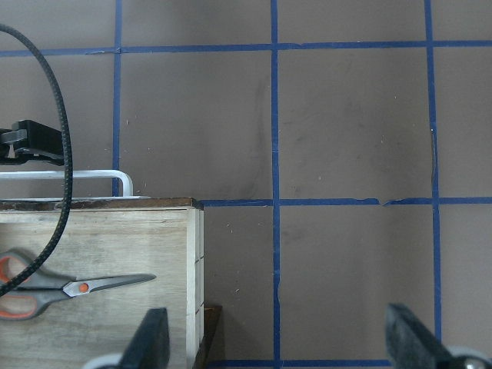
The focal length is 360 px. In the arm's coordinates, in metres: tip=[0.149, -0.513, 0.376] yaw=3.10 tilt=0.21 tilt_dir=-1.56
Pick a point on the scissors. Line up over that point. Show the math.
Scissors: pixel (43, 288)
Spot straight below the gripper: (261, 250)
Gap right in the picture ~ -0.253 m
Gap up in the picture ~ -0.031 m
Picture right, in the arm's axes = (cos(yaw), sin(yaw)) = (cos(3.10), sin(3.10)) = (-0.999, 0.042)
Picture up, in the arm's axes = (-sin(yaw), cos(yaw)) = (-0.042, -0.999)
Move = gap right * picture right + gap up * picture up = -0.253 * (-0.999, 0.042) + (-0.031) * (-0.042, -0.999) = (0.254, 0.020) m
Goal = tip + move = (0.149, -0.513) + (0.254, 0.020) = (0.403, -0.493) m
Length of the move = sqrt(0.254**2 + 0.020**2) = 0.255 m
Lined up already (within 0.02 m)? 0.255 >= 0.02, so no
